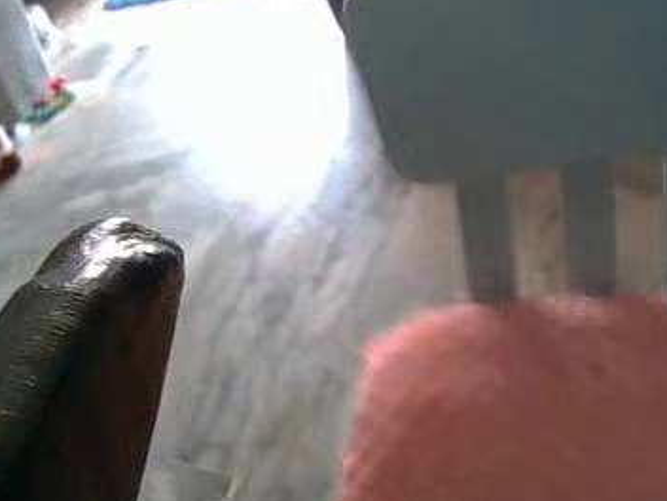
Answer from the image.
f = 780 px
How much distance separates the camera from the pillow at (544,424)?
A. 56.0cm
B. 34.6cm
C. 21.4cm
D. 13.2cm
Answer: A
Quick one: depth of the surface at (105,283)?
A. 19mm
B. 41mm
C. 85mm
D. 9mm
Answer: C
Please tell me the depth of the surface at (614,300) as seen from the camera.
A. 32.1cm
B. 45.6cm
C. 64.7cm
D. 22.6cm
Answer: C
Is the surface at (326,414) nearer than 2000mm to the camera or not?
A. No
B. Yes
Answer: B
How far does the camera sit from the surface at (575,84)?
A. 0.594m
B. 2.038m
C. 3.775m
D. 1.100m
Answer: A
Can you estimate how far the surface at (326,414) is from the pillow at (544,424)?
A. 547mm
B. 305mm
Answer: A
